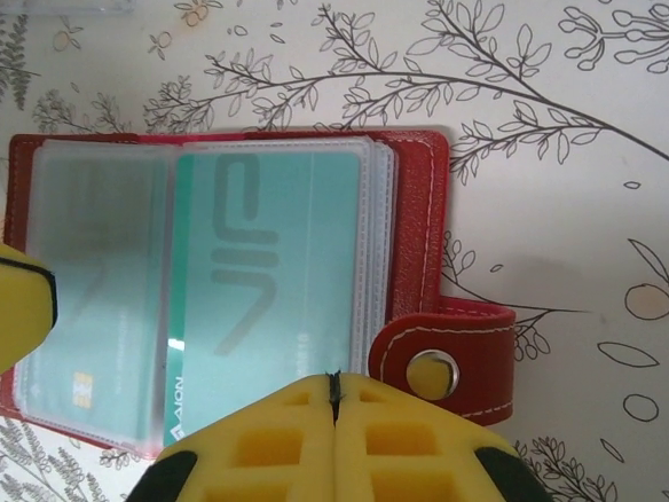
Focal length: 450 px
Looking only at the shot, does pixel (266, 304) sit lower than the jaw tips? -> No.
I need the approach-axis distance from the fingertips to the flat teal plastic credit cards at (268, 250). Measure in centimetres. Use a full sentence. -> Along where the gripper points, the separation between its tips and the flat teal plastic credit cards at (268, 250) is 3.7 centimetres.
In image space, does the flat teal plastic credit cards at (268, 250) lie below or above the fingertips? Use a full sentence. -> The flat teal plastic credit cards at (268, 250) appears above the fingertips in the picture.
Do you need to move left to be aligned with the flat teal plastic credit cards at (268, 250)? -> yes
